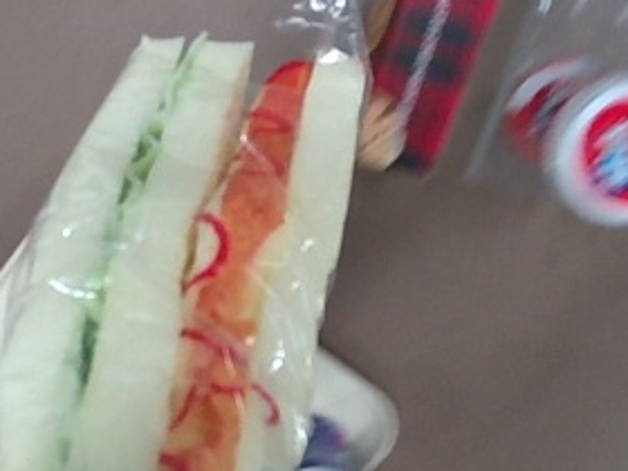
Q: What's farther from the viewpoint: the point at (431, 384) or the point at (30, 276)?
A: the point at (431, 384)
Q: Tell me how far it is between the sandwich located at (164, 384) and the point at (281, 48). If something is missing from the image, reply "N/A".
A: about 391 millimetres
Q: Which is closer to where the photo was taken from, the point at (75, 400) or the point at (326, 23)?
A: the point at (75, 400)
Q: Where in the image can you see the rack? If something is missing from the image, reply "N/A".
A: N/A
